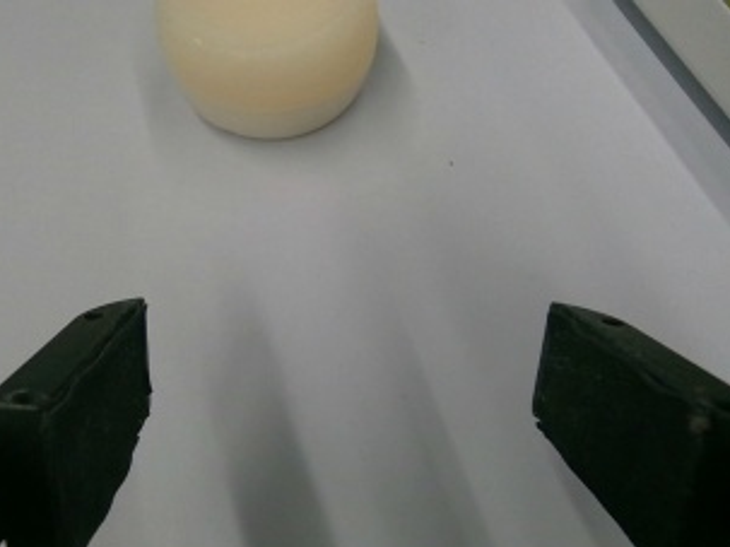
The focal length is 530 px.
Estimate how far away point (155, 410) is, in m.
0.137
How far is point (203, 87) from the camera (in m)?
0.148
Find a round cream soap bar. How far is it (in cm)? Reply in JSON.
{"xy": [268, 56], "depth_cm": 13.7}
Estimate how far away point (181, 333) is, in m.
0.145
